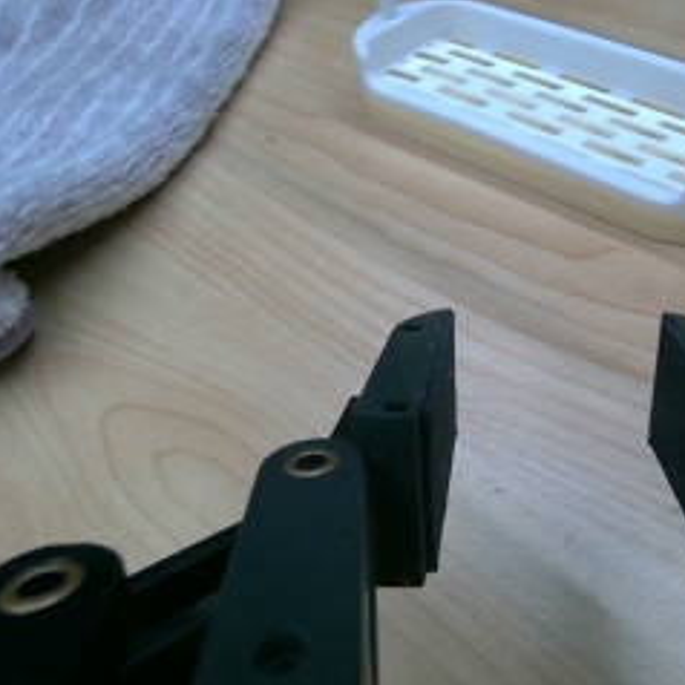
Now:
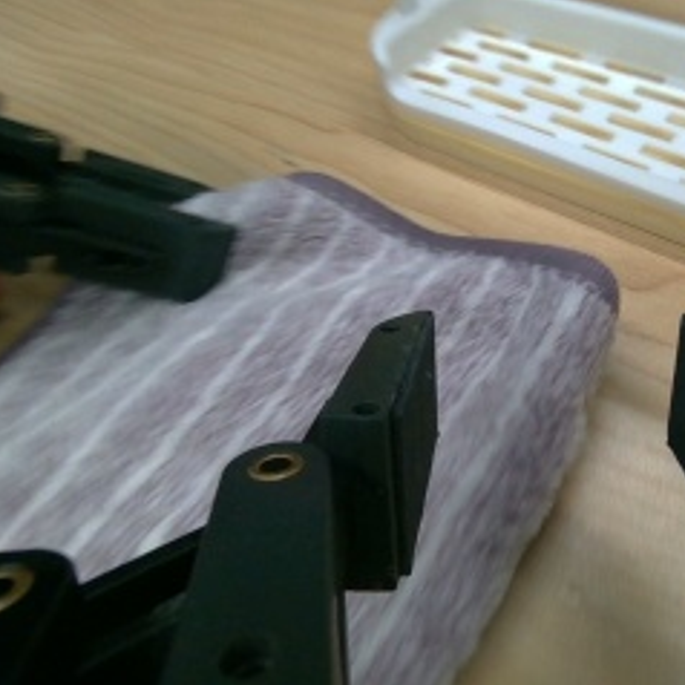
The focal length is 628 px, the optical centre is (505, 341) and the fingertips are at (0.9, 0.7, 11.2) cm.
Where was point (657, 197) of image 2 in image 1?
[595, 180]
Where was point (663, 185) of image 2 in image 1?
[601, 171]
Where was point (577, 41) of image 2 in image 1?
[536, 55]
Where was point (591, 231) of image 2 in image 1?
[536, 210]
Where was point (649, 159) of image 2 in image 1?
[590, 151]
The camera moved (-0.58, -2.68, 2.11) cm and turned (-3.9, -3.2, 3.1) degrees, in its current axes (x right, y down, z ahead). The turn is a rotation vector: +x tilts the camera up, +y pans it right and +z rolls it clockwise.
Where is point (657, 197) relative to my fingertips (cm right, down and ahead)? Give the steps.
In image 1: (595, 180)
Lens distortion: small
Corrected for the turn = (595, 180) rotated by (3.9, 3.2, -3.1) degrees = (623, 126)
Shift in y = 126 − 197 = -71 px
Pixels from centre = 126 − 341 = -215 px
Depth = (focal length × move down − pixels from centre × move ahead) ÷ shift = (628 × (-2.68) − (-215) × 2.11) ÷ (-71) = (-1683.04 − (-453.65)) ÷ (-71) = -1229.39 ÷ (-71) = 17.3 cm
Right of the camera = (x − centre x) × depth ÷ focal length = (657 − 505) × 17.3 ÷ 628 = 4.2 cm
Down from the camera = (y − centre y) × depth ÷ focal length = (197 − 341) × 17.3 ÷ 628 = -4.0 cm
Offset = (right, down, depth) − fingertips = (4.2, -4.0, 17.3) − (0.9, 0.7, 11.2) = (3.3, -4.7, 6.1) cm
If I closed now, would that point be between the fingertips? no
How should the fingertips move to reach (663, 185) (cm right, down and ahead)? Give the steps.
In image 1: (601, 171)
Lens distortion: small
Corrected for the turn = (601, 171) rotated by (3.9, 3.2, -3.1) degrees = (629, 116)
Shift in y = 116 − 185 = -69 px
Pixels from centre = 116 − 341 = -225 px
Depth = (focal length × move down − pixels from centre × move ahead) ÷ shift = (628 × (-2.68) − (-225) × 2.11) ÷ (-69) = (-1683.04 − (-474.75)) ÷ (-69) = -1208.29 ÷ (-69) = 17.5 cm
Right of the camera = (x − centre x) × depth ÷ focal length = (663 − 505) × 17.5 ÷ 628 = 4.4 cm
Down from the camera = (y − centre y) × depth ÷ focal length = (185 − 341) × 17.5 ÷ 628 = -4.3 cm
Offset = (right, down, depth) − fingertips = (4.4, -4.3, 17.5) − (0.9, 0.7, 11.2) = (3.5, -5.0, 6.3) cm
If I closed now, would that point be between the fingertips? no
